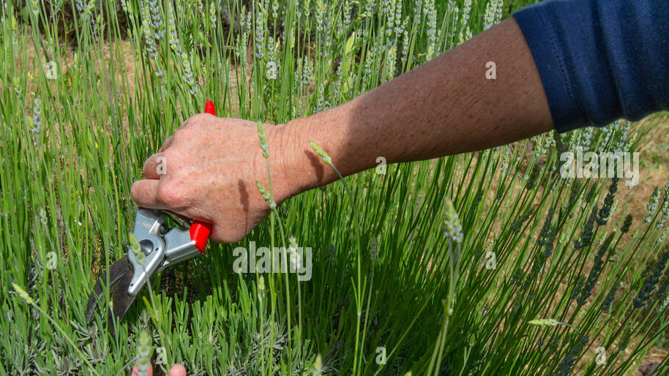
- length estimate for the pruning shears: 0.190 m
